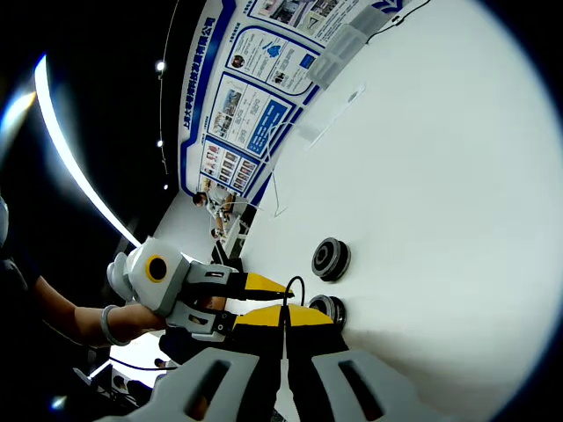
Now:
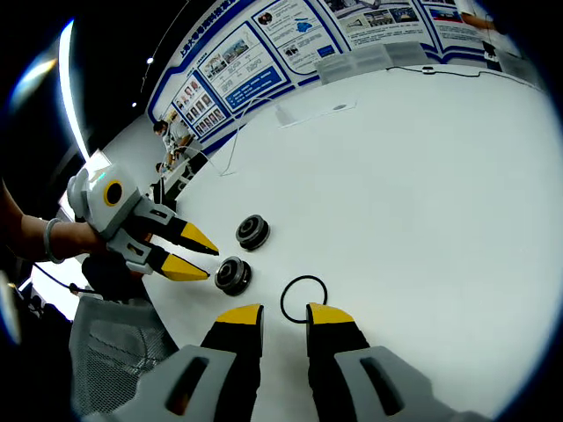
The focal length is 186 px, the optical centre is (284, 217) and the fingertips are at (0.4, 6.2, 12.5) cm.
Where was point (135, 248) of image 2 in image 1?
[198, 318]
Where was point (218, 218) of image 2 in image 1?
[288, 259]
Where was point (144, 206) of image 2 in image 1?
[196, 271]
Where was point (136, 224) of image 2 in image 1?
[193, 293]
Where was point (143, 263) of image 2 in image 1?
[210, 332]
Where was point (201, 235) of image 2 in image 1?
[268, 281]
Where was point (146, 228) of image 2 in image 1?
[205, 293]
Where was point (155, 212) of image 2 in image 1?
[210, 274]
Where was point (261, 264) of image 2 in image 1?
[354, 292]
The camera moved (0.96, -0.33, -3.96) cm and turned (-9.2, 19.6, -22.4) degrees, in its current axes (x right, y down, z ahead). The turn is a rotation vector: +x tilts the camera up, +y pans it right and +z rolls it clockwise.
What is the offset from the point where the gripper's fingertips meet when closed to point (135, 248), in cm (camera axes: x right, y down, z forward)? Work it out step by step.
Same point in image 1: (198, 318)
Lens distortion: too large to triangulate
Depth by eye: about 15.3 cm
Right of the camera: about -16.3 cm
Down from the camera: about 3.4 cm
From the fingertips = (right, down, depth) - fingertips = (-16.3, 3.4, 15.3) - (0.4, 6.2, 12.5) = (-16.7, -2.8, 2.8) cm
Is that point where the fingertips would close? no
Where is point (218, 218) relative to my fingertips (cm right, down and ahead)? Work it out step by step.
Same point in image 1: (288, 259)
Lens distortion: small
Corrected for the turn = (288, 259) rotated by (9.2, -19.6, 22.4) degrees = (213, 216)
Shift in x = 213 - 218 = -5 px, too small to triangulate
Depth by eye: about 33.6 cm
Right of the camera: about -12.5 cm
Down from the camera: about 0.2 cm
From the fingertips = (right, down, depth) - fingertips = (-12.5, 0.2, 33.6) - (0.4, 6.2, 12.5) = (-12.9, -6.0, 21.1) cm
Is that point where the fingertips would close? no
